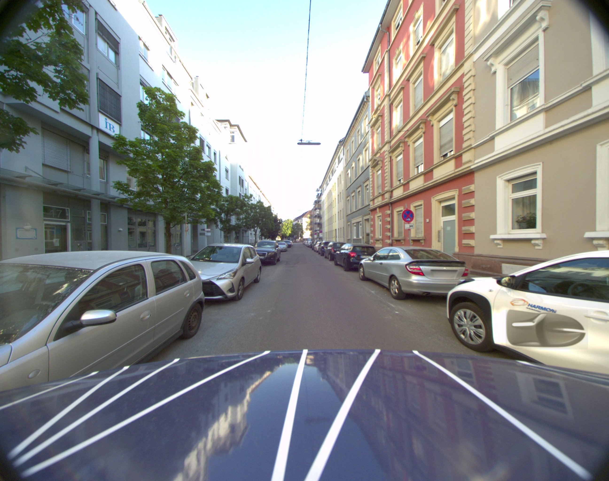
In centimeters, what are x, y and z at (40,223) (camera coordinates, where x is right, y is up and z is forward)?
(-1021, 77, 825)

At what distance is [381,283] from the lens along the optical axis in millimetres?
6317

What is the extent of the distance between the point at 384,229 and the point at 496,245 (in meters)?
9.10

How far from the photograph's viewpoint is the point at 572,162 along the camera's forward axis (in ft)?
17.4

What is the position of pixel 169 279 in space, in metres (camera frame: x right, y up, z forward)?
(-1.99, -0.54, 3.12)

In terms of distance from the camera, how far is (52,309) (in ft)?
5.81

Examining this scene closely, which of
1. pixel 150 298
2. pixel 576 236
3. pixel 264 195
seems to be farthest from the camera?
pixel 264 195

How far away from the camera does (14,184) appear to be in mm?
6660

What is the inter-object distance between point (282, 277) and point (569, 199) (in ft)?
30.4

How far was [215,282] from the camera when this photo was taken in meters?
5.17

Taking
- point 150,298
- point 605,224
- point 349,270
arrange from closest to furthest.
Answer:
point 150,298, point 605,224, point 349,270

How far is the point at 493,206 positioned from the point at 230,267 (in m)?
8.96

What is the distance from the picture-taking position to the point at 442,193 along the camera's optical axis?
32.9ft

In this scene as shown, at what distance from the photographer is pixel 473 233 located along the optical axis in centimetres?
821

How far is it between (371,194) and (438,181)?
8918mm

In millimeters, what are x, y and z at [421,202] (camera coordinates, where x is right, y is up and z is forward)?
(6329, 2206, 11657)

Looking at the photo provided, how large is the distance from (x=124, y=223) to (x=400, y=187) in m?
16.7

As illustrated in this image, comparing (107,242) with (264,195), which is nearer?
(107,242)

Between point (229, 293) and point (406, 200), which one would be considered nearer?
point (229, 293)

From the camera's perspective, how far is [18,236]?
297 inches

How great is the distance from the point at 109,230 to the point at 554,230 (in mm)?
17826

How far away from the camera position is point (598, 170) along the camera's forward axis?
4.81m

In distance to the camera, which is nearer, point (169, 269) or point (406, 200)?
point (169, 269)
